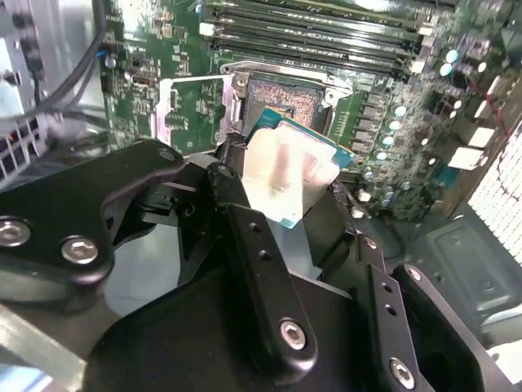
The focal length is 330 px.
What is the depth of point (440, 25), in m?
0.224
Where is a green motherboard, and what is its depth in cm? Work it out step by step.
Pixel: (390, 77)
Edges: (106, 110), (497, 110)
Apparent span = 497 - 106 = 391 px
Physical span ~ 30.8 cm
Depth = focal length * physical span / apparent span = 330 * 30.8 / 391 = 26.0 cm
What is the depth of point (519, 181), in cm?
22.0
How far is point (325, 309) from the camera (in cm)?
8.2
